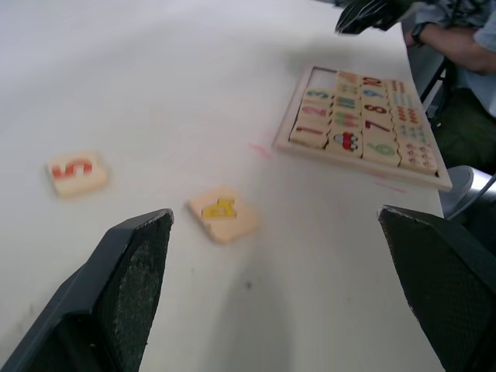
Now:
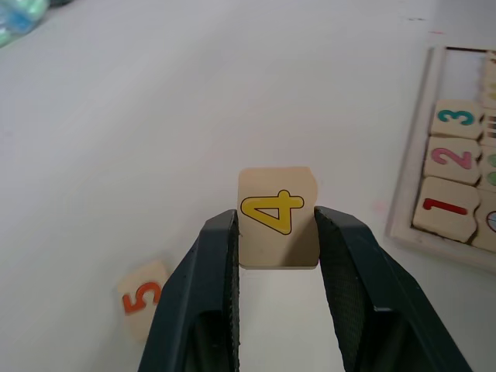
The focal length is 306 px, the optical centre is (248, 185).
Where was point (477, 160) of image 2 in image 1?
[329, 113]
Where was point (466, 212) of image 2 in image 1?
[322, 133]
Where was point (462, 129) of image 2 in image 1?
[321, 99]
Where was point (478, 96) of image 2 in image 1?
[331, 88]
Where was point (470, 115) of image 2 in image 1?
[326, 94]
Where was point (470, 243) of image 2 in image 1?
[324, 148]
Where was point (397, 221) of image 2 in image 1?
[280, 137]
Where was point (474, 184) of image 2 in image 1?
[327, 123]
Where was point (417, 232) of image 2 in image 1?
[292, 143]
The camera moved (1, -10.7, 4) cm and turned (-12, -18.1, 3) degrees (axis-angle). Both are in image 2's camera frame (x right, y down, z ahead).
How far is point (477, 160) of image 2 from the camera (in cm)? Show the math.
Same point in image 1: (329, 113)
Lens distortion: small
Without the rotation = (329, 113) rotated by (12, 18.1, -3) degrees = (452, 14)
Parallax in y = 14 - 160 = -146 px
Pixels from centre = 14 - 185 = -171 px
Depth = (focal length × move down - pixels from centre × move ahead) / parallax = (306 × (-10.7) - (-171) × 4) / (-146) = (-3274.2 - (-684)) / (-146) = -2590.2 / (-146) = 17.7 cm
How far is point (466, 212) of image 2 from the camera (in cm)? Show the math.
Same point in image 1: (322, 133)
Lens distortion: small
Without the rotation = (322, 133) rotated by (12, 18.1, -3) degrees = (441, 42)
Parallax in y = 42 - 212 = -170 px
Pixels from centre = 42 - 185 = -143 px
Depth = (focal length × move down - pixels from centre × move ahead) / parallax = (306 × (-10.7) - (-143) × 4) / (-170) = (-3274.2 - (-572)) / (-170) = -2702.2 / (-170) = 15.9 cm
